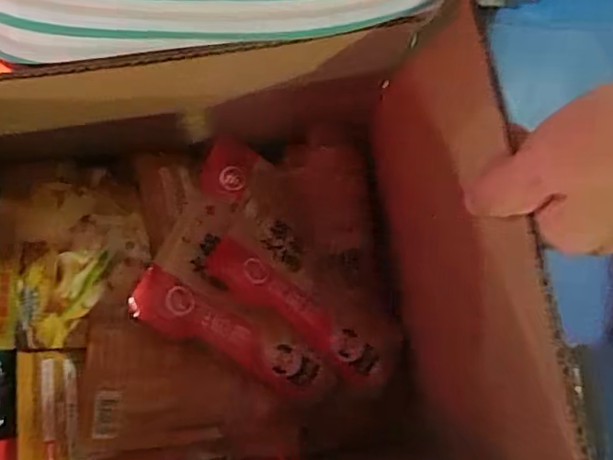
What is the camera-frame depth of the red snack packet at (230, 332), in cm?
41.4
